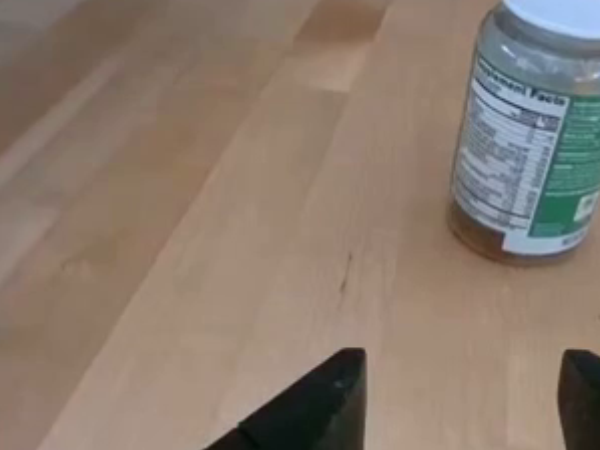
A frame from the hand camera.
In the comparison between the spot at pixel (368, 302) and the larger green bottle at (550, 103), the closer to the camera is the larger green bottle at (550, 103).
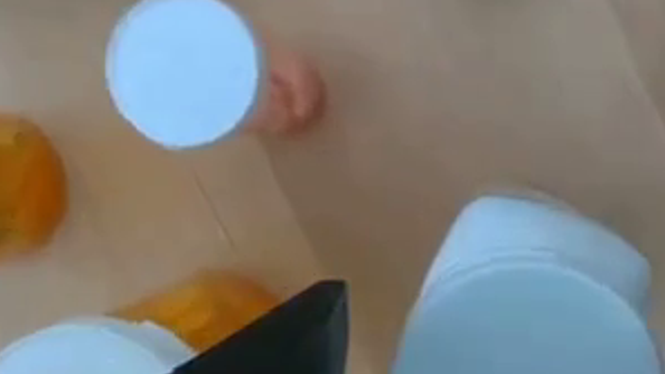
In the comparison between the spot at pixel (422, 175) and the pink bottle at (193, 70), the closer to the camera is the pink bottle at (193, 70).
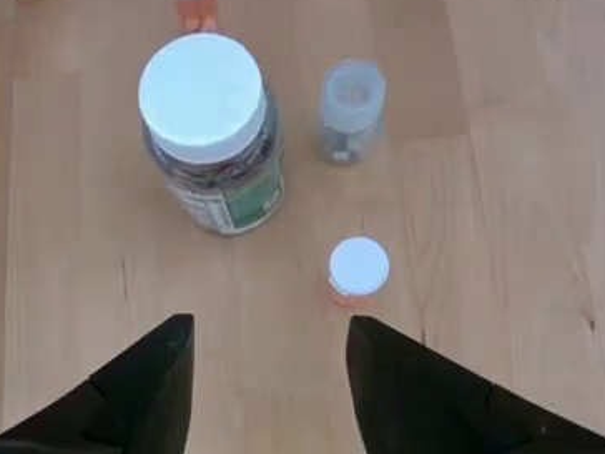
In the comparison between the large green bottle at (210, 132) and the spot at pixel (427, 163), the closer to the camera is the large green bottle at (210, 132).
